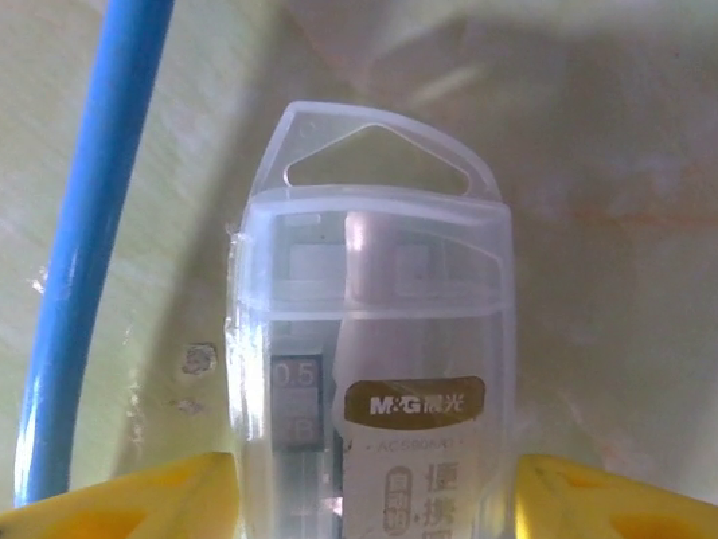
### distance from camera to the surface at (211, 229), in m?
0.088 m from the camera.

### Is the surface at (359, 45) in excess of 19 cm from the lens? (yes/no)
no

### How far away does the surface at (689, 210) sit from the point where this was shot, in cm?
9.5 cm or so.

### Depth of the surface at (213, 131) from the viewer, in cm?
About 8.4 cm from the camera.

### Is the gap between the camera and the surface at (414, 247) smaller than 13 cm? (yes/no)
yes

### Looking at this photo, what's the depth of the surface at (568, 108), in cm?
It's about 8.9 cm away.

